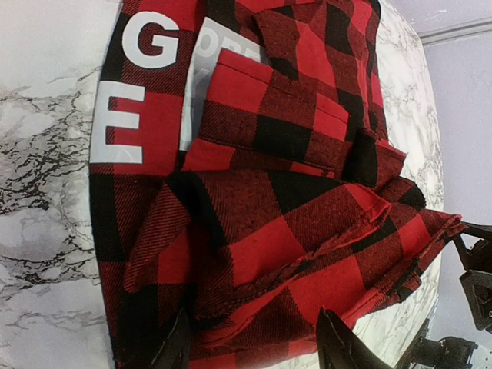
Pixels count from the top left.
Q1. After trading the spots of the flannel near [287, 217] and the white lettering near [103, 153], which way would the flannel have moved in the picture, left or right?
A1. Left.

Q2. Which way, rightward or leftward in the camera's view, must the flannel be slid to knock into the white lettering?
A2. Leftward.

